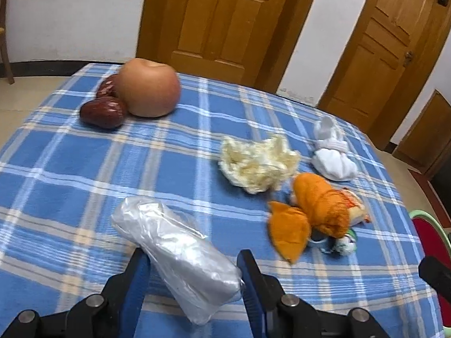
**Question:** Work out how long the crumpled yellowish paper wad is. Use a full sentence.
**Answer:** Lengthwise, the crumpled yellowish paper wad comes in at around 7.1 cm.

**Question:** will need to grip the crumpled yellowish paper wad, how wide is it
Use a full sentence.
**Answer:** The crumpled yellowish paper wad measures 4.5 cm across.

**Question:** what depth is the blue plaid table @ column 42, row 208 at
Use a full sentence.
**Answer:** The photo places the blue plaid table at a depth of 16.1 cm.

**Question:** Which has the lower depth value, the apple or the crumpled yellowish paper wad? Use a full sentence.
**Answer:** Of the apple and the crumpled yellowish paper wad, the camera is closer to the crumpled yellowish paper wad.

